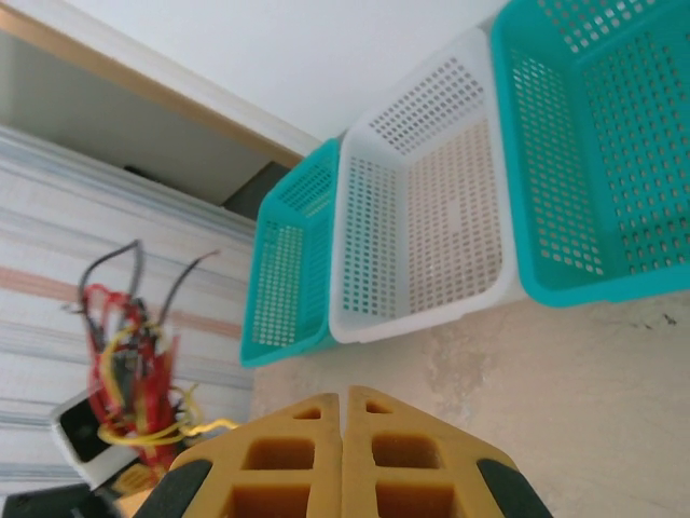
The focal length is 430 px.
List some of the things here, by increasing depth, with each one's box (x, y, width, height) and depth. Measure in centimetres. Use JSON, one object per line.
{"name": "teal plastic basket", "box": [492, 0, 198, 306], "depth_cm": 45.7}
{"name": "white plastic basket", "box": [329, 29, 193, 314], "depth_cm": 60.7}
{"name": "teal plastic basket", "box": [240, 140, 99, 227], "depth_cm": 80.0}

